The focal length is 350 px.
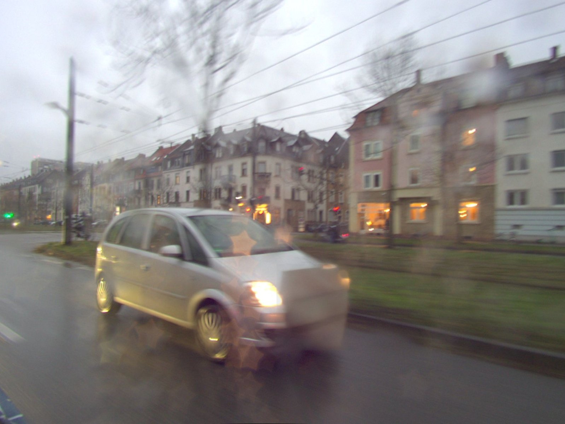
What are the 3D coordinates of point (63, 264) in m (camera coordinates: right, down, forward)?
(-7.30, 1.71, 11.41)

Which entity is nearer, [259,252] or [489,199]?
[259,252]

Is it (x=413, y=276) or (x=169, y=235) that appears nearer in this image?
(x=169, y=235)

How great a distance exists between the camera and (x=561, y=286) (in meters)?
7.80

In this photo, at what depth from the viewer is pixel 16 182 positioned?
3330cm

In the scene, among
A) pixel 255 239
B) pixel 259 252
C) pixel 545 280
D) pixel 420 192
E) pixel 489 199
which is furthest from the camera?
pixel 420 192

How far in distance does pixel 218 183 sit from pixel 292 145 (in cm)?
1408

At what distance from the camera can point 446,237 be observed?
35541 mm

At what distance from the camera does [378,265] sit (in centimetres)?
1148

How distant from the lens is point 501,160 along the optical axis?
32.8 metres

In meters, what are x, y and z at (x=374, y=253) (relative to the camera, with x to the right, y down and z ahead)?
(4.17, 1.83, 16.29)

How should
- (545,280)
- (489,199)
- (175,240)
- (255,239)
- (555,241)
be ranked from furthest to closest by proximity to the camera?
(489,199) → (555,241) → (545,280) → (255,239) → (175,240)

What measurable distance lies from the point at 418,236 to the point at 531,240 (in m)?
8.93

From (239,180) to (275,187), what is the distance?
5939mm

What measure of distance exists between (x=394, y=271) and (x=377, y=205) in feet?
105

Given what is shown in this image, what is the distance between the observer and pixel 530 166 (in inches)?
1448

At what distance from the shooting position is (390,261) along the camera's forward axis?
12.9 meters

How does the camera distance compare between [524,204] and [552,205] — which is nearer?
[552,205]

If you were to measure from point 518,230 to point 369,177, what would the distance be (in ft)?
49.4

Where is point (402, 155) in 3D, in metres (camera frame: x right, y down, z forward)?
(12.56, -5.72, 37.65)

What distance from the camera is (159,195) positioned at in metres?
72.3

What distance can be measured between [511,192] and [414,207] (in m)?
10.8

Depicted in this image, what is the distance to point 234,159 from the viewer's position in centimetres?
5613
